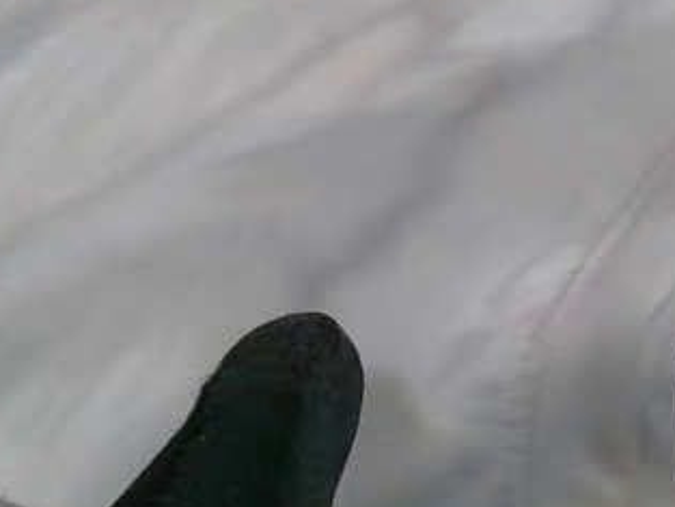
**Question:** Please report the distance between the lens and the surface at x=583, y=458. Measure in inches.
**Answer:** about 5.8 inches

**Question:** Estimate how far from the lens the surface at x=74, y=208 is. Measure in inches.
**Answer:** about 11.2 inches

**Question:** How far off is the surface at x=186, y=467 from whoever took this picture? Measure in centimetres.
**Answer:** about 7.2 centimetres

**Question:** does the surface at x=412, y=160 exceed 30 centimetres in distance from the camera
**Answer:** no

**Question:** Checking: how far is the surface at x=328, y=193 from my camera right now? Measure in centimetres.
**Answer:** about 23.0 centimetres

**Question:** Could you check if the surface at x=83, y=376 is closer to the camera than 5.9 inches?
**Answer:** no

